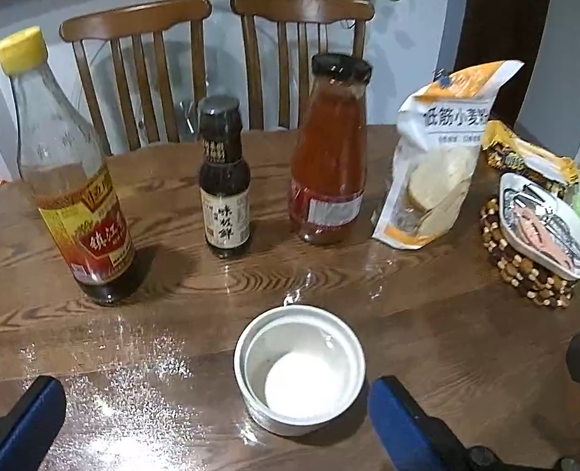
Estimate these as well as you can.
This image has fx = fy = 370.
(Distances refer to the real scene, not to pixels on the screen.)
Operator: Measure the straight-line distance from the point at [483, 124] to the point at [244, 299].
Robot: approx. 294 millimeters
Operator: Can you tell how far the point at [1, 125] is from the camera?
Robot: approx. 928 millimeters
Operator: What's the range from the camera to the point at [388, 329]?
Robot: approx. 310 millimeters
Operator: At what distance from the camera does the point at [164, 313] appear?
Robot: approx. 299 millimeters
